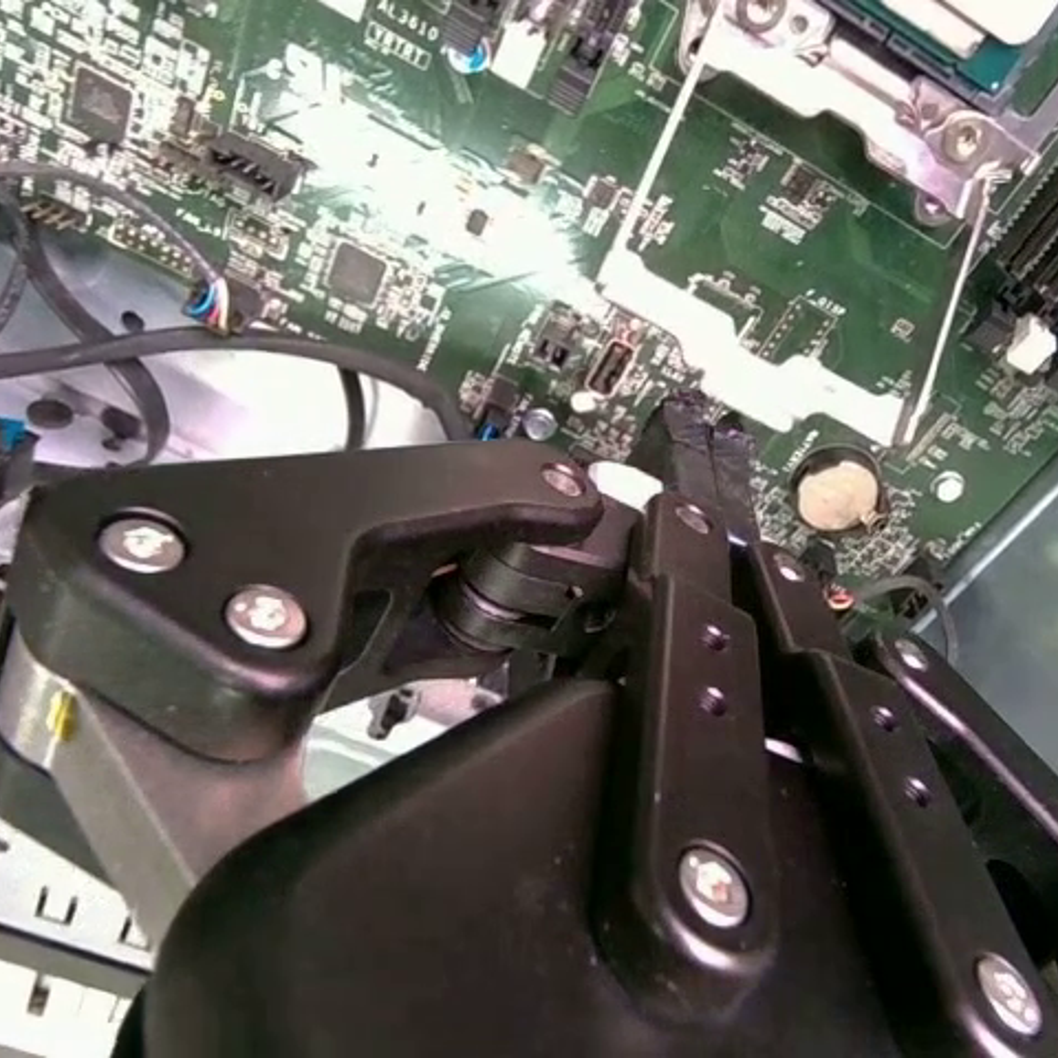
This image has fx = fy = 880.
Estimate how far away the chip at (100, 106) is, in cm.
17.1
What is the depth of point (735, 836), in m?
0.068
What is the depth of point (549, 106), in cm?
17.2
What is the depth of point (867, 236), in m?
0.182
